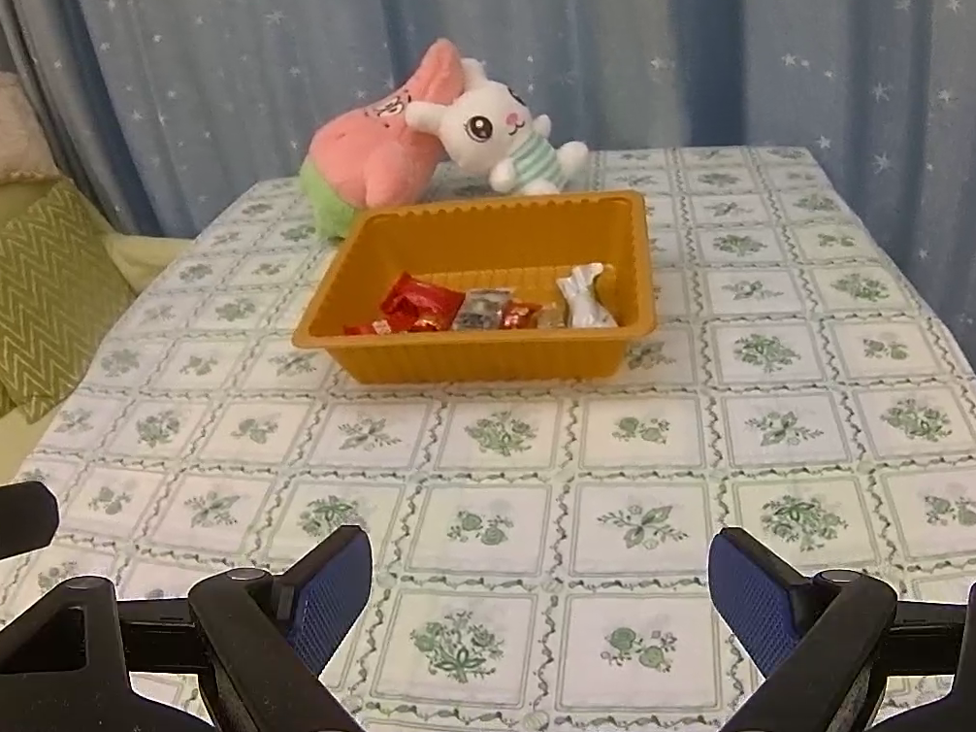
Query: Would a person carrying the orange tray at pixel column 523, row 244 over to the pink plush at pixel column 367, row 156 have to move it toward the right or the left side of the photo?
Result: left
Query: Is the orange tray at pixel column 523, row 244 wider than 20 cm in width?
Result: yes
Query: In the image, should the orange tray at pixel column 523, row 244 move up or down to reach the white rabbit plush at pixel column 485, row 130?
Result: up
